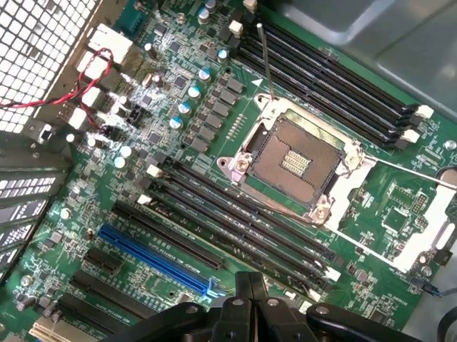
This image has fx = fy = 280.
Determine the physical width of the empty processor socket located at x=296, y=160.
A) 3 centimeters
B) 2 centimeters
C) 4 centimeters
D) 6 centimeters
-> D
How far from the camera would you say the empty processor socket located at x=296, y=160 is?
A) 22 centimeters
B) 47 centimeters
C) 103 centimeters
D) 10 centimeters
-> A
Guess how far the green motherboard located at x=179, y=136 is from the lens.
A) 6 centimeters
B) 11 centimeters
C) 40 centimeters
D) 21 centimeters
-> D
